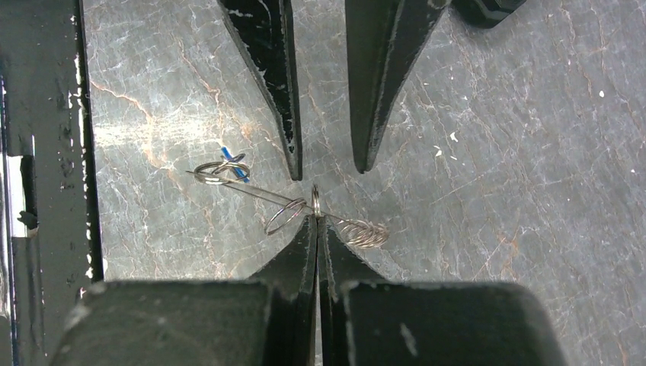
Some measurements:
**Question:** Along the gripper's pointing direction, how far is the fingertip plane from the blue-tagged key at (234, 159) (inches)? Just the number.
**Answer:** 5.2

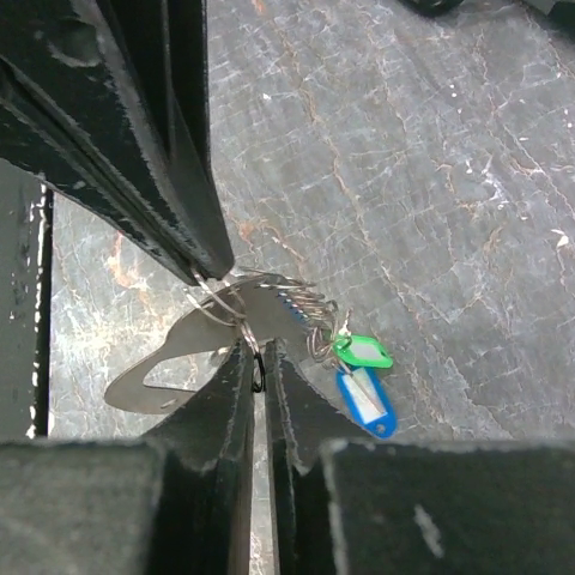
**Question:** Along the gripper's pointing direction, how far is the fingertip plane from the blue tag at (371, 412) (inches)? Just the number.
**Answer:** 1.8

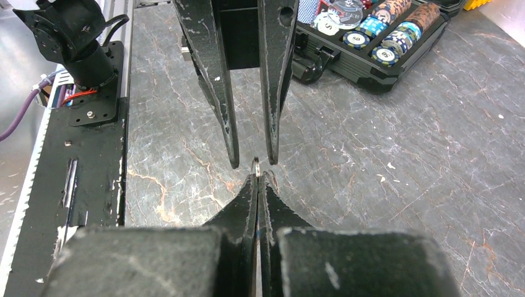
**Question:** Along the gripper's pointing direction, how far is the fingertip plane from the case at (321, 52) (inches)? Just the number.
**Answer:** 11.6

